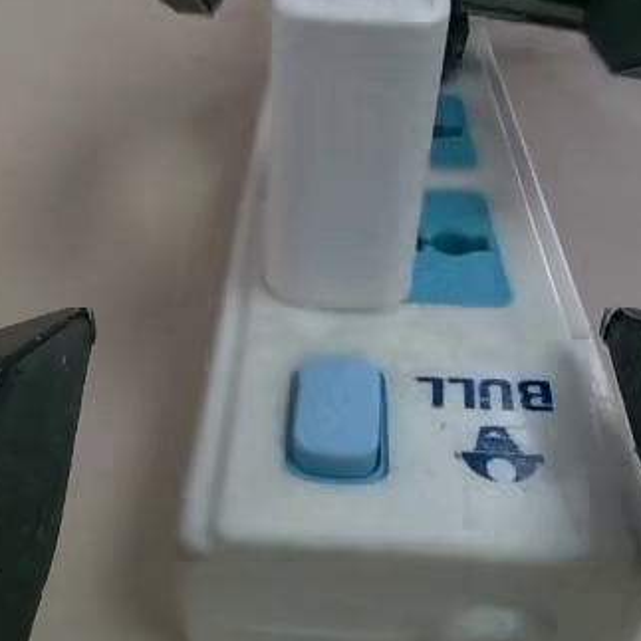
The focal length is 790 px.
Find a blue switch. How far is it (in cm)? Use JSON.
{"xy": [336, 443], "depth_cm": 10.0}
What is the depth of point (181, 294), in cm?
17.5
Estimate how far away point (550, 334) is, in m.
0.120
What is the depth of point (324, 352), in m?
0.117
